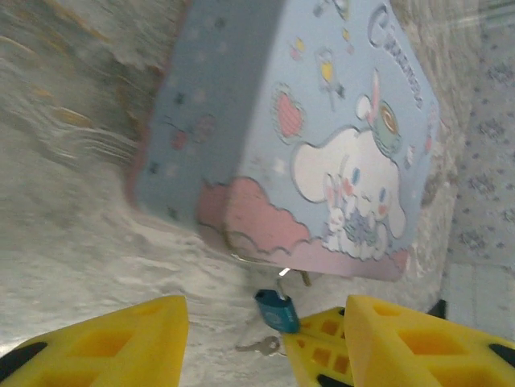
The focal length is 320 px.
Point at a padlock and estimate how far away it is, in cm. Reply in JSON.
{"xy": [279, 316], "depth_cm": 18.6}
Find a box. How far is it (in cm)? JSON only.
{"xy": [285, 151], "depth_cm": 10.9}
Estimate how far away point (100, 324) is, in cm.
7.2
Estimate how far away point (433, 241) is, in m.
0.539
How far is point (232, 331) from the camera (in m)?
0.207
